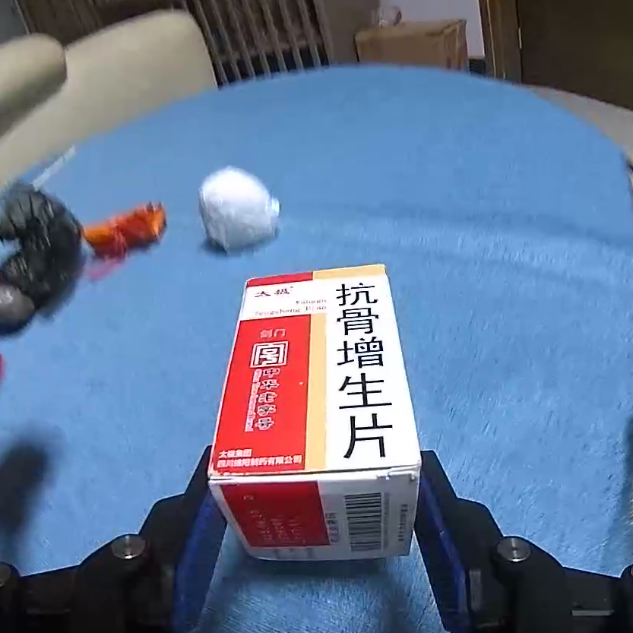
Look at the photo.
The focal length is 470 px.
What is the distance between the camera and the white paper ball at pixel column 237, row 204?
0.293 m.

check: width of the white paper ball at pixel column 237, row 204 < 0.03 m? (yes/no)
No.

